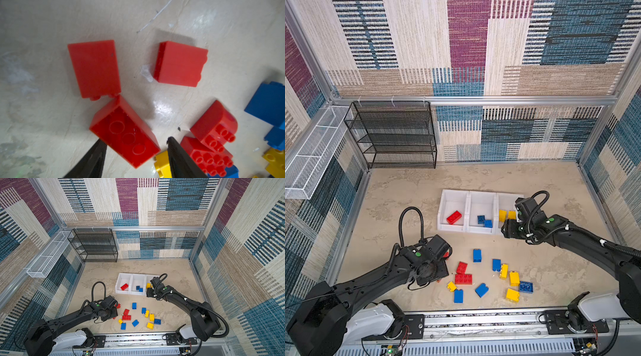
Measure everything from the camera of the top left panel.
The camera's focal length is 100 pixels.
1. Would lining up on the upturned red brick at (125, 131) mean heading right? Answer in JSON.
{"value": false}
